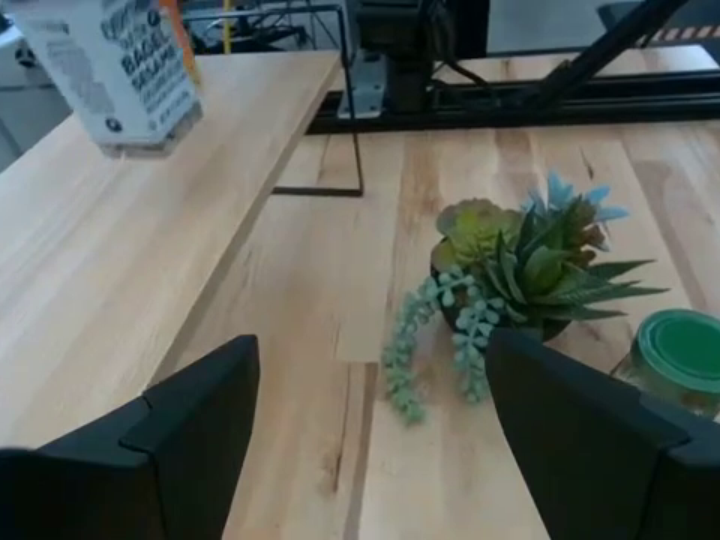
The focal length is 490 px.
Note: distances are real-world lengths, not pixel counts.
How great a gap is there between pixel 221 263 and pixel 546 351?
173 millimetres

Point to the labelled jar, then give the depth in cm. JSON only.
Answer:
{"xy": [690, 362], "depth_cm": 22.0}

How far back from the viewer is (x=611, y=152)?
506 millimetres

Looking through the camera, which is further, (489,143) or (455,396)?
(489,143)

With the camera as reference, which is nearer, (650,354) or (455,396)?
(650,354)

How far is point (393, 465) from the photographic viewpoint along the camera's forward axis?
0.303 meters

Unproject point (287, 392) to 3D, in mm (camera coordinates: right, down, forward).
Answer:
(-53, 88, 347)

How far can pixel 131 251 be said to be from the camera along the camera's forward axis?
0.243 m

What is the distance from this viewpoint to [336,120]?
0.578 meters

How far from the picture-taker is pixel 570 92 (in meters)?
0.526

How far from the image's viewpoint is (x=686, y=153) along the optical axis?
493mm

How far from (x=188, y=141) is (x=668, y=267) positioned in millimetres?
373

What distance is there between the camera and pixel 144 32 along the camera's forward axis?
20.3 cm

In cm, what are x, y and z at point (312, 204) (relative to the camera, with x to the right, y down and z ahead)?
(-4.9, -6.7, 49.7)

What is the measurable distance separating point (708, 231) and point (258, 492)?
0.409 metres

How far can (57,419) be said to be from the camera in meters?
0.176

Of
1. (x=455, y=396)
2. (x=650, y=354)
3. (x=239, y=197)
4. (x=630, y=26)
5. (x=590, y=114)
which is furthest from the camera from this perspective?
(x=590, y=114)

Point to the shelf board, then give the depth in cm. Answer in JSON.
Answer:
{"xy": [74, 285], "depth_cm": 22.8}

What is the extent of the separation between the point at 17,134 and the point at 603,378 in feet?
9.686
